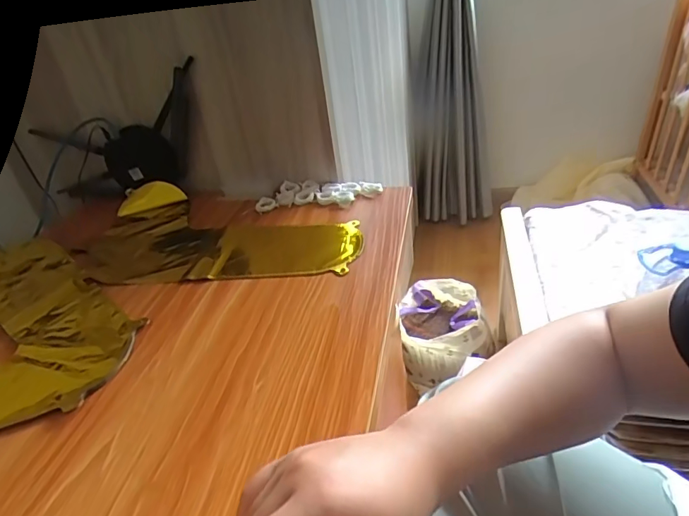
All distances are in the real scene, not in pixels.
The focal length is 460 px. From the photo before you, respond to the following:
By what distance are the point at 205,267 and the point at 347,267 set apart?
17.5 centimetres

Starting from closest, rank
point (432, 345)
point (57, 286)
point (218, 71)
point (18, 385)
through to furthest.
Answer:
point (18, 385), point (57, 286), point (218, 71), point (432, 345)

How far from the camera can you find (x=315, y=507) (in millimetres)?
218

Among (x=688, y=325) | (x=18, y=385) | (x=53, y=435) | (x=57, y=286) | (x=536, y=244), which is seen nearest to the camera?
(x=688, y=325)

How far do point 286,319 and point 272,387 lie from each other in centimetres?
9.0

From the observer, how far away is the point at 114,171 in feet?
2.42

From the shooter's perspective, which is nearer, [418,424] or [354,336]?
[418,424]

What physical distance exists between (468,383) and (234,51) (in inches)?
20.62

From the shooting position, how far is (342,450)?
263 millimetres

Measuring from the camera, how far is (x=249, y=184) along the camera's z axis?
0.72 meters

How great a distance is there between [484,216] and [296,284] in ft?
5.63

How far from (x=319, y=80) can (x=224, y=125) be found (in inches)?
6.26

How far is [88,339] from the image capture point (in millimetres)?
461

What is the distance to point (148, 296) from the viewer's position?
518mm

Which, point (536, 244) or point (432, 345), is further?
point (432, 345)

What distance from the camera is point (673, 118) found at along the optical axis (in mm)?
1432

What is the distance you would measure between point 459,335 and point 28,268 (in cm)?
90.9

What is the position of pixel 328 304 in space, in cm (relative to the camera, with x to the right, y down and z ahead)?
(-1.6, 4.8, 46.9)

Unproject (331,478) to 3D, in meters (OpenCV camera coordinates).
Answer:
(-0.007, 0.112, 0.232)

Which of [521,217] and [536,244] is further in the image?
[521,217]

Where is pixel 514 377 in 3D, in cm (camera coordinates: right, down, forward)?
(12.3, 8.7, 33.3)

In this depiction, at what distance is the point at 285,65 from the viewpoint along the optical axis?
0.61 metres

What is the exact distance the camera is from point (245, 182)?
2.373 ft
